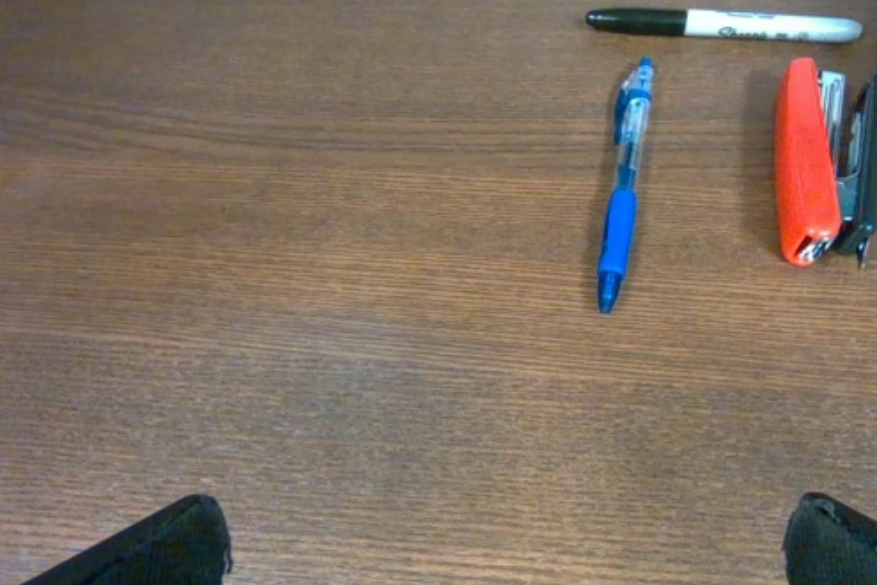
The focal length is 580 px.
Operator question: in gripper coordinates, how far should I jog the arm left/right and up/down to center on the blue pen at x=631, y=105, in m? right: 0.055, then up: 0.044
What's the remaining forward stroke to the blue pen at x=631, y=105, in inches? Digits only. 8.4
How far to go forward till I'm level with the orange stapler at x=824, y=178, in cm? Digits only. 15.7
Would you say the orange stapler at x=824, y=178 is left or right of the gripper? right
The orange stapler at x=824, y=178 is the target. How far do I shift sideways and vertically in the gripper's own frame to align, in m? right: 0.123, then up: 0.023
